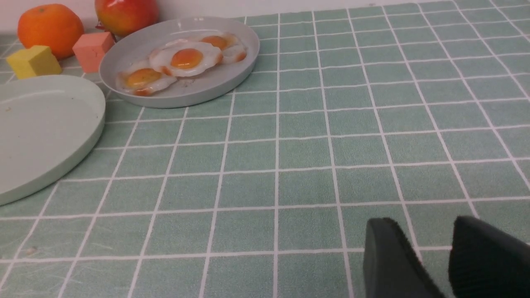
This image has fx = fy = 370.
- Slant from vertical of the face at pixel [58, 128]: 87°
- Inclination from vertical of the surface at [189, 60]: 76°
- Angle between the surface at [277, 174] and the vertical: 90°
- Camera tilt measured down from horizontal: 42°
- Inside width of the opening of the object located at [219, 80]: 17.5cm
